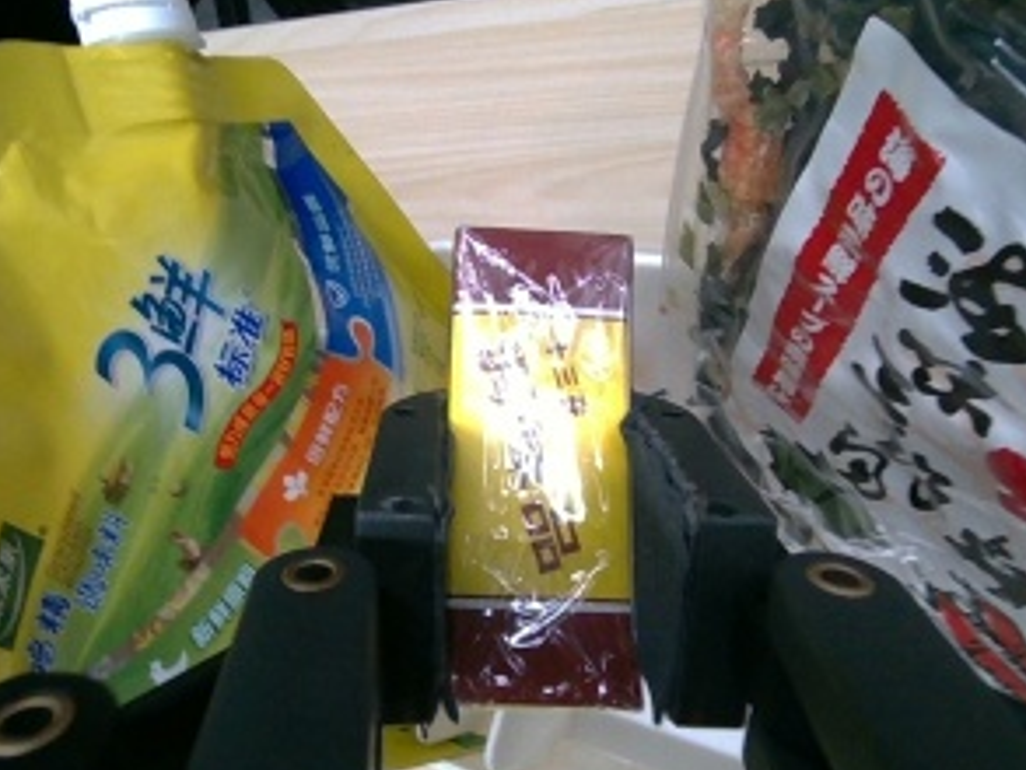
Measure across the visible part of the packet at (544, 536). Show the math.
True size: about 6.8 cm
Endpoints: (544, 232), (544, 705)
Apparent size = 705 - 232 = 473 px
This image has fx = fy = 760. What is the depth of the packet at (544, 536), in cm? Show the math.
Depth = focal length * true size / apparent size = 760 * 6.8 / 473 = 10.9 cm
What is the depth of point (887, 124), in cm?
8.9
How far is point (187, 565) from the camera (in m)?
0.142
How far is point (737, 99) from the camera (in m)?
0.112
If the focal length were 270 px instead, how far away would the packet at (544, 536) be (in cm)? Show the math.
Depth = focal length * true size / apparent size = 270 * 6.8 / 473 = 3.9 cm
